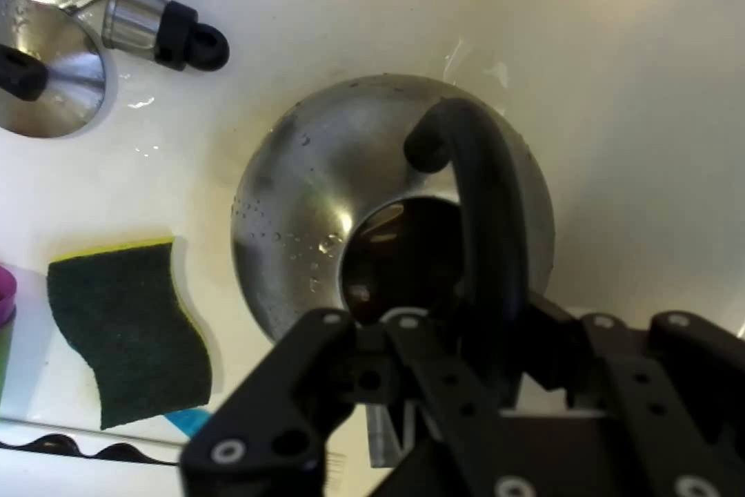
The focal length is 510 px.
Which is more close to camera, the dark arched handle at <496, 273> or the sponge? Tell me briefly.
That would be the dark arched handle.
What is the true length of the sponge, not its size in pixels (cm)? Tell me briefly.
It's about 11.4 centimeters long.
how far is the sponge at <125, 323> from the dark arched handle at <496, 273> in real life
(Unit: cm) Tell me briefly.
It comes to 27.0 centimeters.
